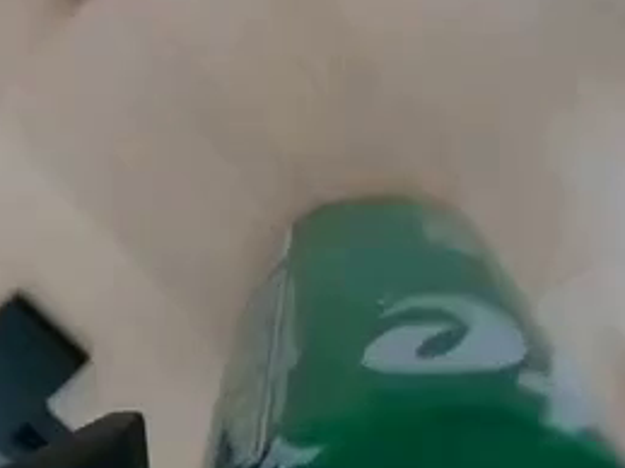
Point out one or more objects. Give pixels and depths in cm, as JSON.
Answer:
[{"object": "green Sprite can", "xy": [418, 466], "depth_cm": 8.0}]

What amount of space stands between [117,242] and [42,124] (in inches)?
1.21

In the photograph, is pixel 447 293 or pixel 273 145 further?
pixel 273 145

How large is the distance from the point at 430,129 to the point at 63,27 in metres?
0.082

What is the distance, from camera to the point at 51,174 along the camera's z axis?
182 millimetres

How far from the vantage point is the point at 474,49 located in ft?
0.573

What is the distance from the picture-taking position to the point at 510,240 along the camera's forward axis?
18.7 cm

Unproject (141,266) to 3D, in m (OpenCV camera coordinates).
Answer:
(-0.041, 0.008, 0.189)

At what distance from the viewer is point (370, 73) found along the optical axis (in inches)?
6.94

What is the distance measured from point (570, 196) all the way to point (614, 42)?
3.5cm

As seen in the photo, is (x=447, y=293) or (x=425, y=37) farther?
(x=425, y=37)

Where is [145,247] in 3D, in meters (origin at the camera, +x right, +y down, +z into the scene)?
(-0.039, 0.003, 0.187)

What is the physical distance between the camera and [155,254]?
7.40 inches

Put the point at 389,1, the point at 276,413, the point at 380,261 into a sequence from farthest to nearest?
the point at 389,1
the point at 380,261
the point at 276,413

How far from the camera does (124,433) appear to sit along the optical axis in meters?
0.097

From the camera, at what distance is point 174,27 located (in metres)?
0.173

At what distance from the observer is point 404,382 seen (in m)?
0.091

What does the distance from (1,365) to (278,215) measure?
7.6 cm
